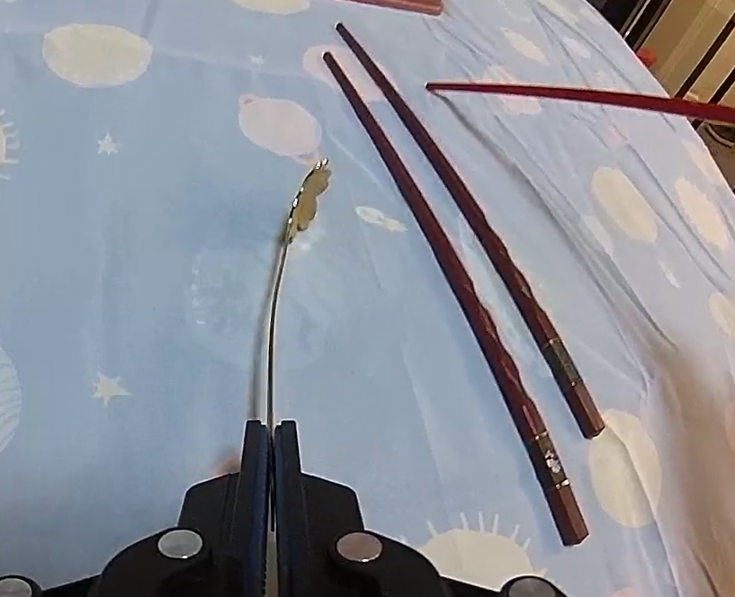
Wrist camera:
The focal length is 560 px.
Which is at less depth: the point at column 434, row 289 or the point at column 475, row 75? the point at column 434, row 289
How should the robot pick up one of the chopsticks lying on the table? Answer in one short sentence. Grip it gently around the middle so that it stays balanced.
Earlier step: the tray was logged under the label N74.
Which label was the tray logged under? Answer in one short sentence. The tray was logged under the label N74.
Guess how far the tablecloth located at column 1, row 266 is from the lens. [cm] approx. 14.0 centimetres
The spot located at column 305, row 209 is how far from the camera (cm)? approx. 18.6 centimetres
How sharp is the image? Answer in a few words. A little soft and grainy.
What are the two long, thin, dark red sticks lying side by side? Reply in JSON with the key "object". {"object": "chopsticks"}
